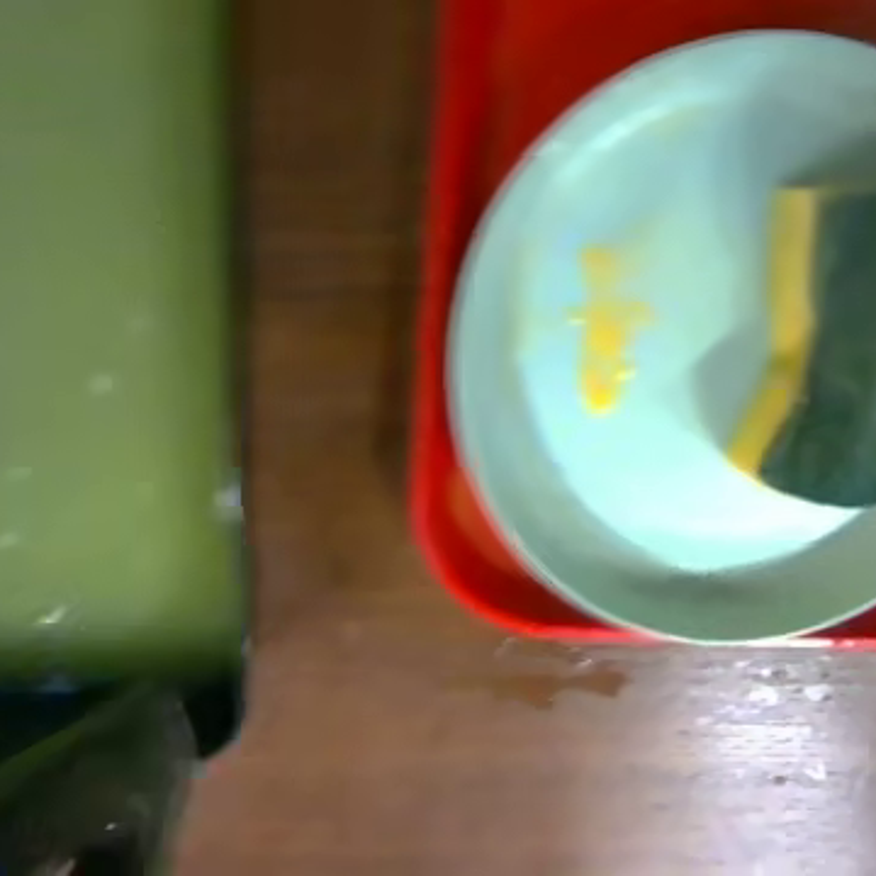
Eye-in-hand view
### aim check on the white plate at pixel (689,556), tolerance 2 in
no

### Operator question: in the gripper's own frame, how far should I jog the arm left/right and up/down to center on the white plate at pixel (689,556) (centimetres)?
4.6 cm right; 8.5 cm down

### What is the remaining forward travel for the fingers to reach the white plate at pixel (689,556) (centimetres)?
around 15.8 cm

